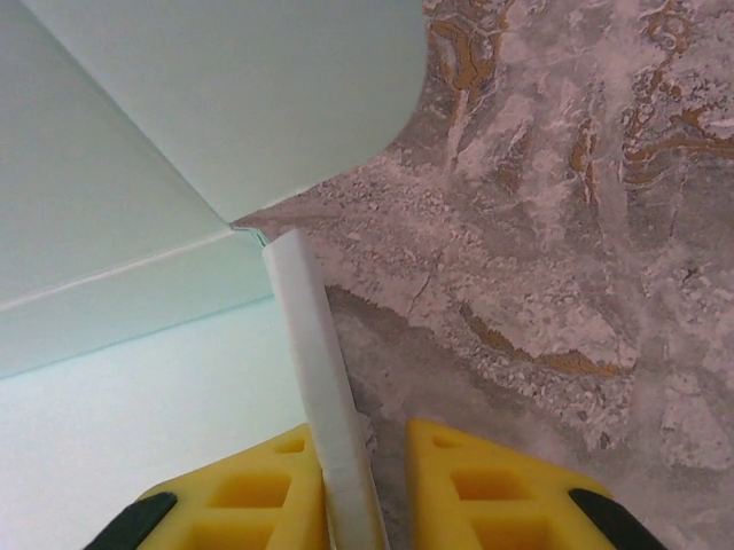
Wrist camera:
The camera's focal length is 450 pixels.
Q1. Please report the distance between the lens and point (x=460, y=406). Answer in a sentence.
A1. The estimated depth of point (x=460, y=406) from the camera is 10.5 centimetres.

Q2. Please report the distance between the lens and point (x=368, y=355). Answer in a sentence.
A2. The estimated depth of point (x=368, y=355) from the camera is 11.1 centimetres.

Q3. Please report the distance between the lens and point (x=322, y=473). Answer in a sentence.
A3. The estimated depth of point (x=322, y=473) from the camera is 7.1 centimetres.

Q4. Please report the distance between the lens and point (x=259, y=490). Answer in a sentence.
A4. The estimated depth of point (x=259, y=490) from the camera is 7.2 centimetres.

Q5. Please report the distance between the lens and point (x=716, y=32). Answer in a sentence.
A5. The estimated depth of point (x=716, y=32) from the camera is 10.9 centimetres.

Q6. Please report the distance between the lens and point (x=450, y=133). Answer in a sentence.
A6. The estimated depth of point (x=450, y=133) from the camera is 11.7 centimetres.

